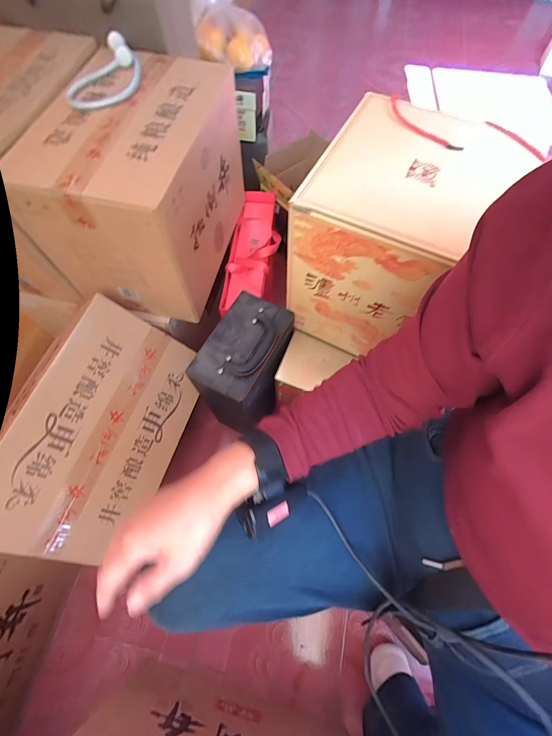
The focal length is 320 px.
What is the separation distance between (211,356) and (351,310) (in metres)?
0.255

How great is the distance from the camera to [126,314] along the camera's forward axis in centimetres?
63.1

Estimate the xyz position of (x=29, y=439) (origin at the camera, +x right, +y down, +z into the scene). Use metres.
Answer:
(-0.399, 0.115, 0.520)

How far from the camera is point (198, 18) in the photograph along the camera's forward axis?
78.0 centimetres

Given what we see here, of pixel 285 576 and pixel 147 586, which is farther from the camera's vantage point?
pixel 285 576

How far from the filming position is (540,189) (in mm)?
153

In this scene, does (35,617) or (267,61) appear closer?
(35,617)

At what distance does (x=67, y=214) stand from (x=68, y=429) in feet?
1.151

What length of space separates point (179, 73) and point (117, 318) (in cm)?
45.3

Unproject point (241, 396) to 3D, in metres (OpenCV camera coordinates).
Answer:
(-0.060, 0.050, 0.556)

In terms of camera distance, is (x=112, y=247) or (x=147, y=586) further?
(x=112, y=247)

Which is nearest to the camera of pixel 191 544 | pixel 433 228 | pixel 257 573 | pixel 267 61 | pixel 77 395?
pixel 191 544

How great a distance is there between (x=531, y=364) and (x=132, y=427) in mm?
626

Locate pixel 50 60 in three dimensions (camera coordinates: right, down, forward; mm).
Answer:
(-433, -592, 619)

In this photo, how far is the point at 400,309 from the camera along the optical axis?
0.469m

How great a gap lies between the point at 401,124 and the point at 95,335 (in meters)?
0.601

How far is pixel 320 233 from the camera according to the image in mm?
421

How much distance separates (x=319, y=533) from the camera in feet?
1.226

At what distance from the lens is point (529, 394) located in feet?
0.542

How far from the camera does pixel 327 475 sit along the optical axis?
0.397 meters

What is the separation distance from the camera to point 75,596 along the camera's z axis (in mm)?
739

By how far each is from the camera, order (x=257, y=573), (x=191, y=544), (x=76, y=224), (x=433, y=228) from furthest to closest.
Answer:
(x=76, y=224), (x=433, y=228), (x=257, y=573), (x=191, y=544)

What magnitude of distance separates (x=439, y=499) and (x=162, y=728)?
57.5 cm
